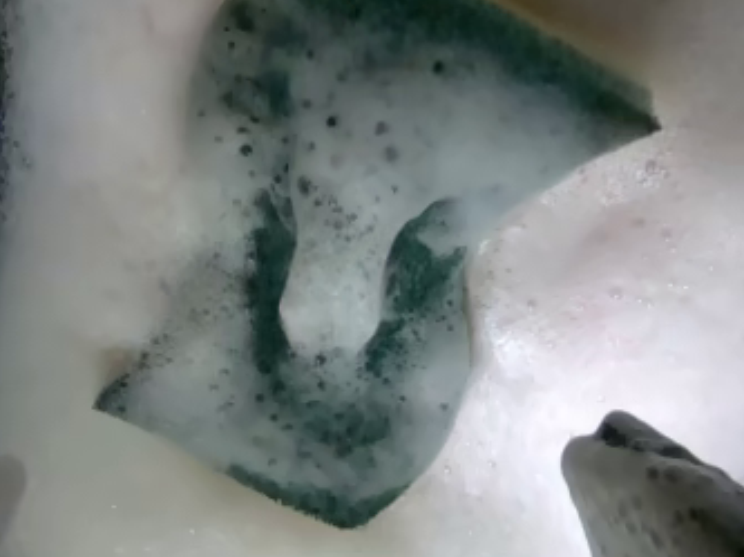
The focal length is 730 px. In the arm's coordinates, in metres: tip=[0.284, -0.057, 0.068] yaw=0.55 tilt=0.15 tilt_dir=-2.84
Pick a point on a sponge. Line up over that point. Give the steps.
Sponge: at (396, 220)
Going straight down, the gripper lands at: (321, 270)
Error right in the image ≈ 0.014 m
Error up in the image ≈ 0.011 m
Image right, in the arm's axes = (cos(yaw), sin(yaw)) = (cos(0.55), sin(0.55)) = (0.853, 0.523)
Image up, in the arm's axes = (-sin(yaw), cos(yaw)) = (-0.523, 0.853)
Move = error right · image right + error up · image up = 0.014 · (0.853, 0.523) + 0.011 · (-0.523, 0.853) = (0.006, 0.017) m
Target = tip + move = (0.284, -0.057) + (0.006, 0.017) = (0.290, -0.040) m
Distance to move = √(0.006² + 0.017²) = 0.018 m
Lined up already (within 0.02 m)? 0.018 < 0.02, so yes
